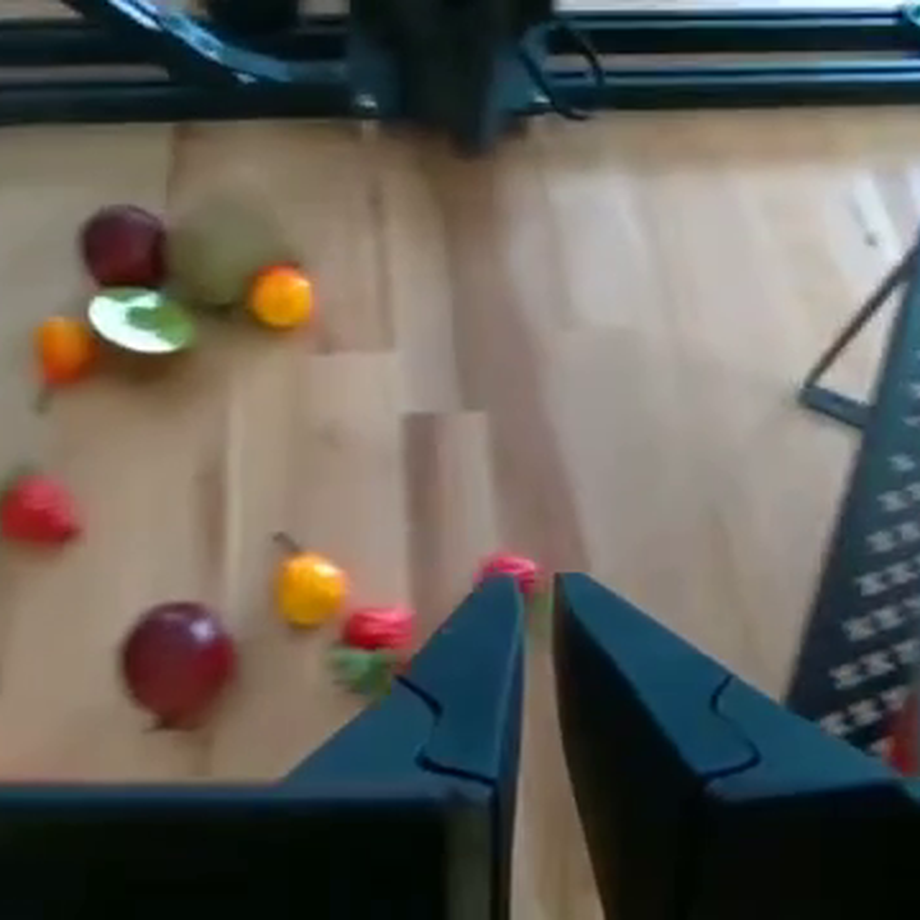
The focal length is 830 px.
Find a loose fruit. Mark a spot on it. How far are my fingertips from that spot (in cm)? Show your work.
Where the fingertips would meet: pixel (548, 600), depth ≈ 10.9 cm
Loose fruit: pixel (177, 658), depth ≈ 33.4 cm
Forward = object depth − fingertip depth = 33.4 − 10.9 = 22.5 cm
Right of the fingertips ≈ -12.8 cm
Down from the fingertips ≈ 6.2 cm
Distance = √(forward² + right² + down²) = √(22.5² + (-12.8)² + 6.2²) = 26.6 cm
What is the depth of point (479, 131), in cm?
50.8
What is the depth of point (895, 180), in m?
0.527
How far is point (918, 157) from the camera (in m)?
0.537
